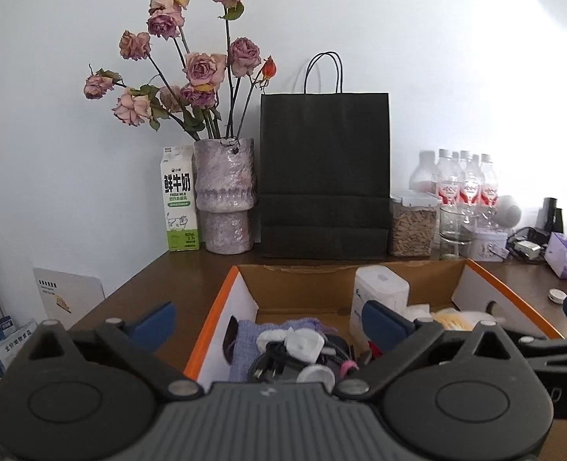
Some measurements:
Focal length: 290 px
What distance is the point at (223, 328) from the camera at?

That's 257 mm.

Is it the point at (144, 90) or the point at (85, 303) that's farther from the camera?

The point at (85, 303) sits farther back.

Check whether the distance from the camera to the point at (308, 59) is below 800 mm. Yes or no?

yes

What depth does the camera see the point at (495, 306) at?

Close to 278 mm.

